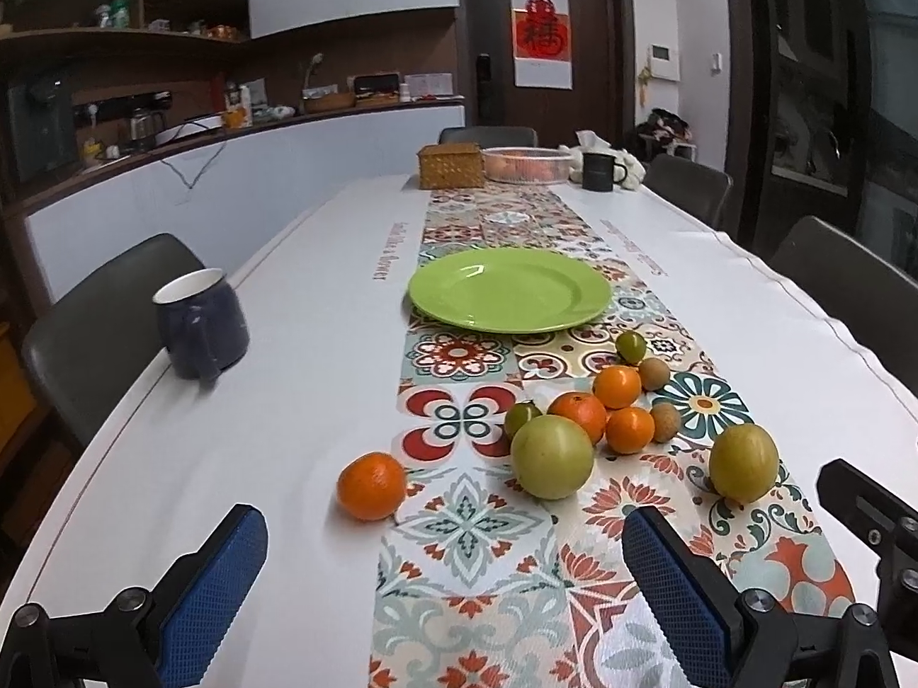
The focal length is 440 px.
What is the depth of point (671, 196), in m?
0.923
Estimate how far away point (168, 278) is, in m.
0.533
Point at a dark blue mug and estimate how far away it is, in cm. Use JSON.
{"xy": [202, 323], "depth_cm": 33.6}
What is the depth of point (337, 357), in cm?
39.6
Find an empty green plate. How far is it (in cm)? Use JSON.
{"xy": [508, 289], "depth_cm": 48.2}
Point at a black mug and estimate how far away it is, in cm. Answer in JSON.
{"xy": [598, 170], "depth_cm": 93.8}
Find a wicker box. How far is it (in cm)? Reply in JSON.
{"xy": [450, 165], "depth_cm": 96.8}
